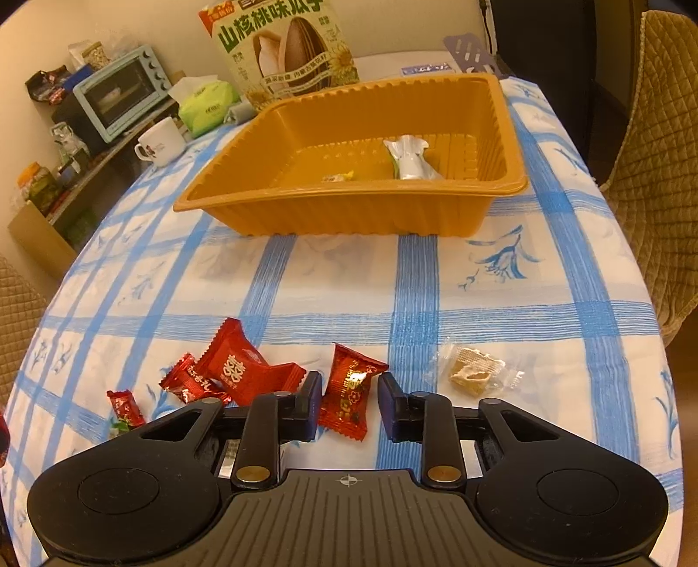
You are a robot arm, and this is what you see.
Subtracting the depth of point (200,307) from that of point (220,227) gives six centimetres.
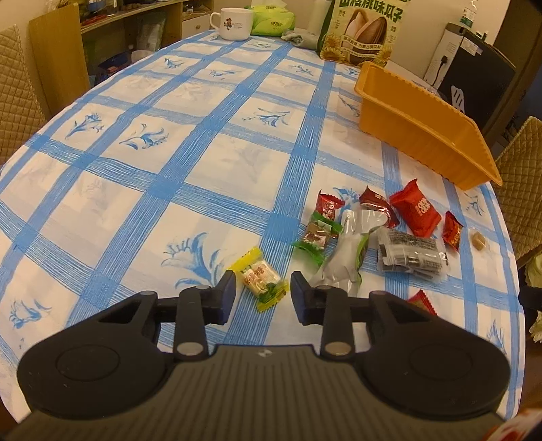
Subtracting the depth of point (425,163) from that of point (231,66) gives nine centimetres.
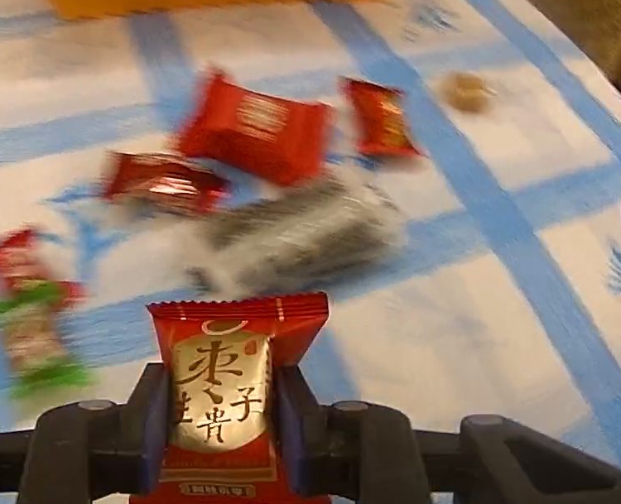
Subtracting the depth of point (215,402) from that of point (463,396) gives nine centimetres.
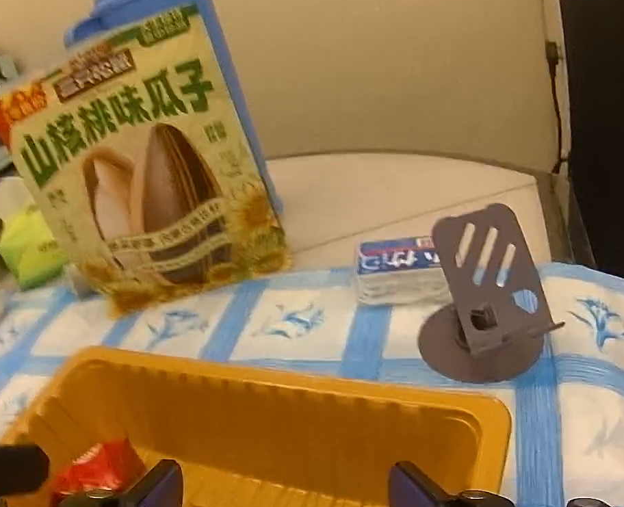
Subtracting the depth of point (123,391) from that of point (450,139) gives seventy-two centimetres.
